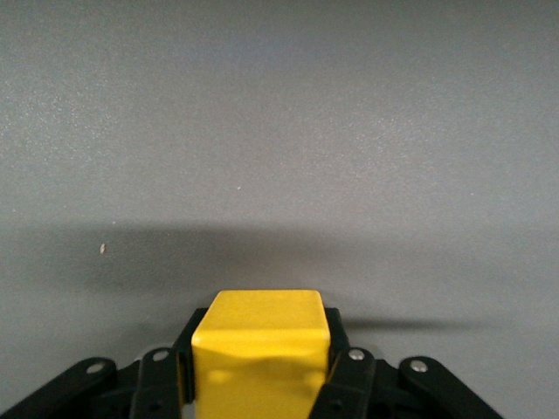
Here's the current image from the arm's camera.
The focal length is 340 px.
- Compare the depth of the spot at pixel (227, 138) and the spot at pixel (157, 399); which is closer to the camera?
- The spot at pixel (157, 399)
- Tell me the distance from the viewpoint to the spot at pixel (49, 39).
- About 156 mm
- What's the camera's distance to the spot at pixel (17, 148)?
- About 159 mm
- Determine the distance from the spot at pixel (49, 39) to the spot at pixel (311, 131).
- About 129 mm
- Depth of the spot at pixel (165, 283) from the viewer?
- About 164 mm
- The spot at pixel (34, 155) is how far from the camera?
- About 159 mm
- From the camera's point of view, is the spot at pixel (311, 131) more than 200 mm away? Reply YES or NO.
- NO
